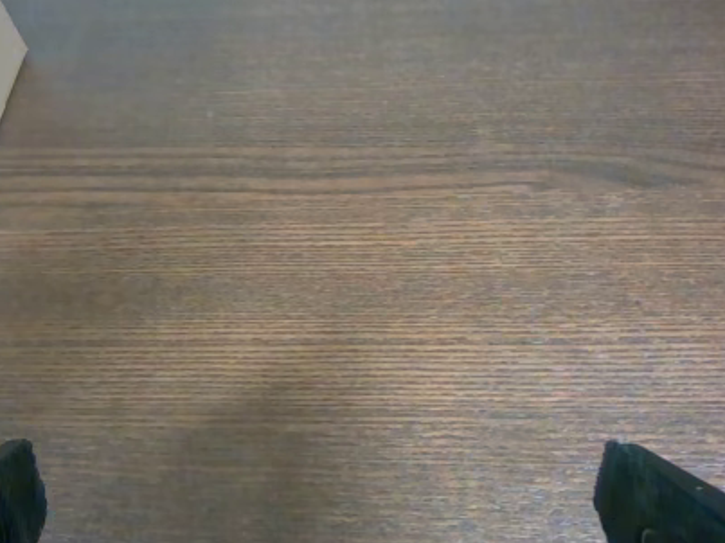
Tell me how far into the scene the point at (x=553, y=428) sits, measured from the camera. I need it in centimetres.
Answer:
20.0 centimetres from the camera.
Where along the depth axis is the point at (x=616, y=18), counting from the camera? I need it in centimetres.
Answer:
32.3 centimetres.
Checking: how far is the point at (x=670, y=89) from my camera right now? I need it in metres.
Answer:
The point at (x=670, y=89) sits about 0.292 metres away.
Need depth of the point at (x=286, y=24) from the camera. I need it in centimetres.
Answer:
Close to 32.5 centimetres.
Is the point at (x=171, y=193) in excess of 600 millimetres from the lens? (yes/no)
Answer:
No
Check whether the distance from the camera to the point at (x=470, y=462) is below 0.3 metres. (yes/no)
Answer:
Yes
